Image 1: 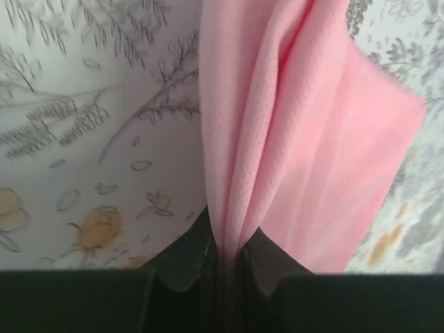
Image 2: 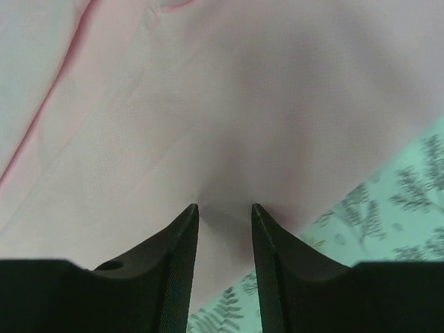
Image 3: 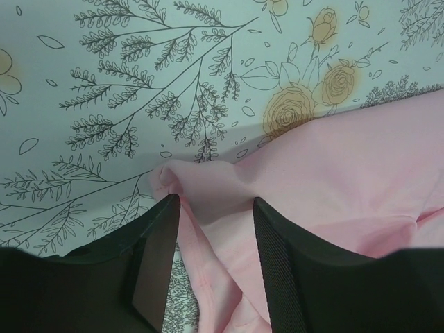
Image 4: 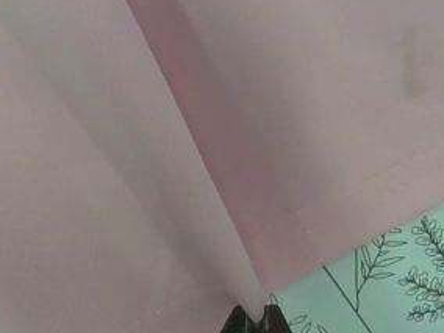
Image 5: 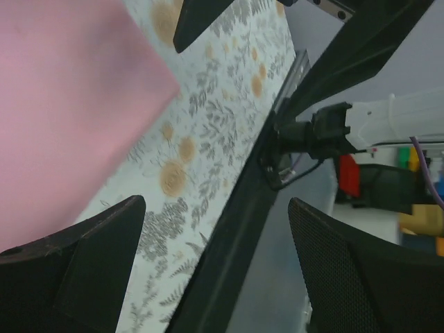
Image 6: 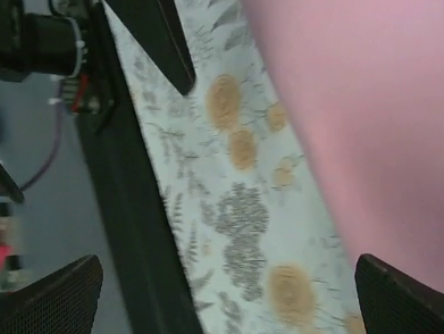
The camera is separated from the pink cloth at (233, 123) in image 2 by 140 millimeters.
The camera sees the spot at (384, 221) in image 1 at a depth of 375 millimeters.
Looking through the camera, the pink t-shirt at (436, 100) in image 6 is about 209 millimeters away.
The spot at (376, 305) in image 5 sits 66 millimeters from the camera.
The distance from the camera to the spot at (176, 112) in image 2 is 144 millimeters.
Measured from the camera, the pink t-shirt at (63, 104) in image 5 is 212 millimeters away.
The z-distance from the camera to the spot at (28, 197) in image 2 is 181 millimeters.
